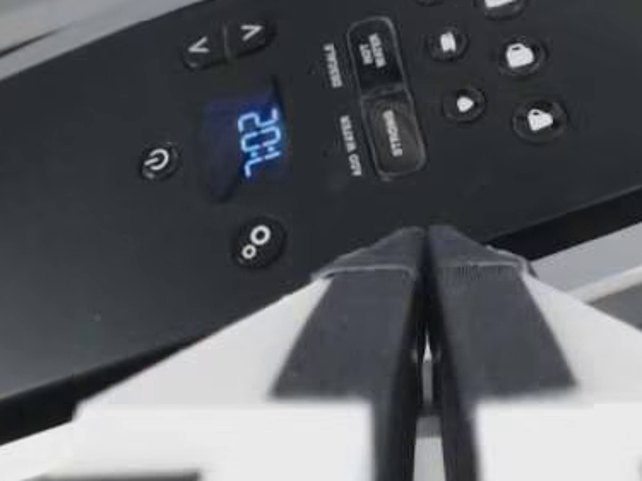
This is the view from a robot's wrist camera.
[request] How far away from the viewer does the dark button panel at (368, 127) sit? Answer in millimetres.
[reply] About 217 millimetres from the camera.
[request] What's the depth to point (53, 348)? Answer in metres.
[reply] I'd say 0.222 metres.
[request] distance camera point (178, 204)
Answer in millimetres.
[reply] I'd say 223 millimetres.
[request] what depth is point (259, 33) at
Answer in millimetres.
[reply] Roughly 236 millimetres from the viewpoint.
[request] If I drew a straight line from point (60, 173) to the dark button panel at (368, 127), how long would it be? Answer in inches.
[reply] roughly 2.7 inches
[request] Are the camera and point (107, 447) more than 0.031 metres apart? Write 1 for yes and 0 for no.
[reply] 1
